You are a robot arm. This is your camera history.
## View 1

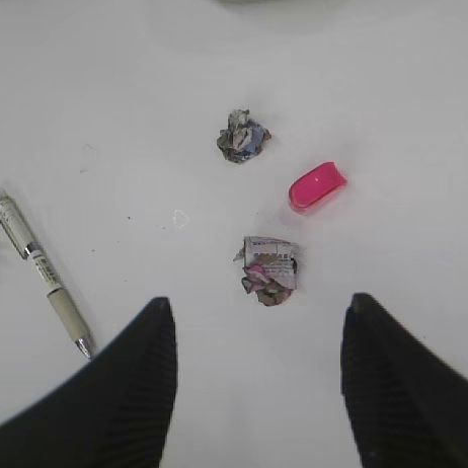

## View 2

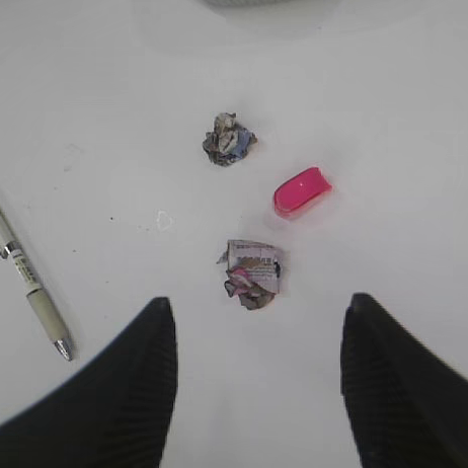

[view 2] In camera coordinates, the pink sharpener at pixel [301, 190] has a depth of 12.3 in.
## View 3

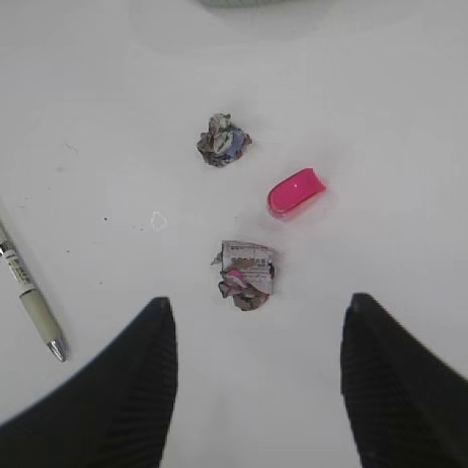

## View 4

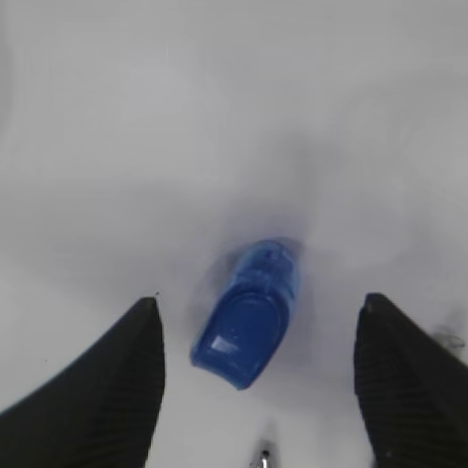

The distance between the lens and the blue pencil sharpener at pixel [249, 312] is 4.9 in.
